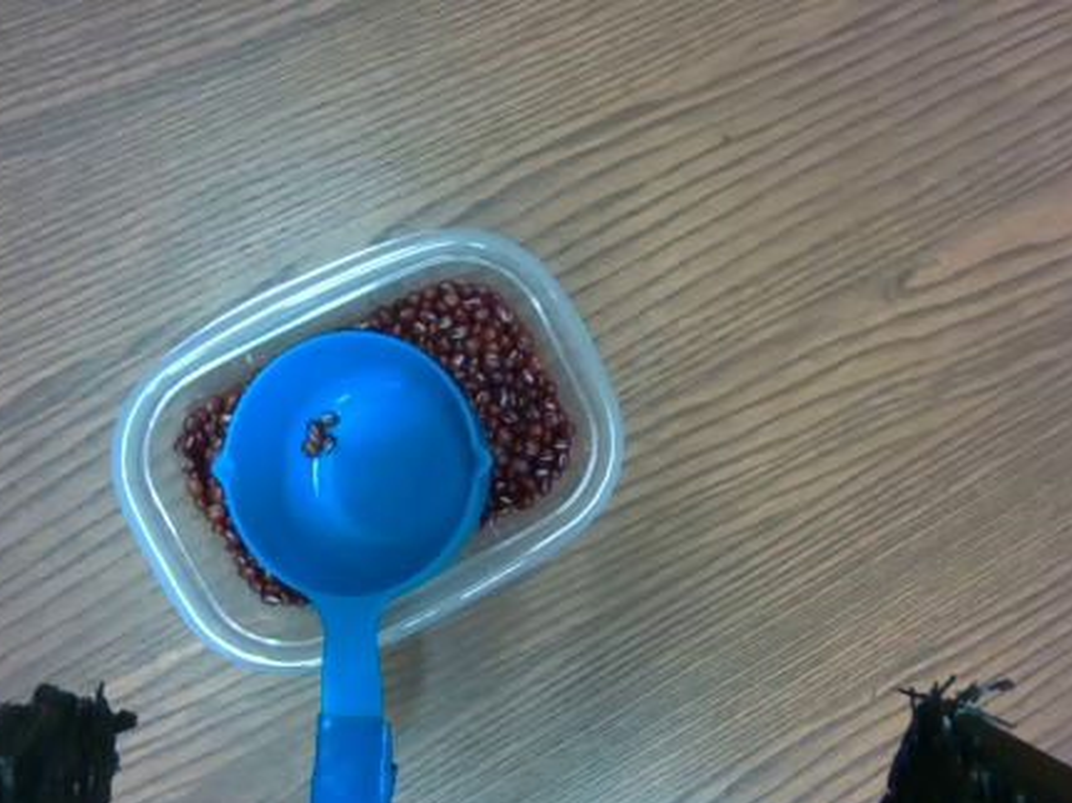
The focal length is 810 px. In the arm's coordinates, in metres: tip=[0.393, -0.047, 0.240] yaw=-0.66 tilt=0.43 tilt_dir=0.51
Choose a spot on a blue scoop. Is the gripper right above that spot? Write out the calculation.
Blue scoop: at (356, 518)
Where the gripper would land: (420, 530)
Error right in the picture ≈ -0.021 m
Error up in the picture ≈ 0.003 m
Picture right, in the arm's axes = (cos(yaw), sin(yaw)) = (cos(-0.66), sin(-0.66)) = (0.790, -0.613)
Picture up, in the arm's axes = (-sin(yaw), cos(yaw)) = (0.613, 0.790)
Move = error right * picture right + error up * picture up = -0.021 * (0.790, -0.613) + 0.003 * (0.613, 0.790) = (-0.015, 0.015) m
Goal = tip + move = (0.393, -0.047) + (-0.015, 0.015) = (0.378, -0.032) m
Length of the move = sqrt((-0.015)^2 + 0.015^2) = 0.021 m
Lined up (within 0.02 m)? 0.021 >= 0.02, so no
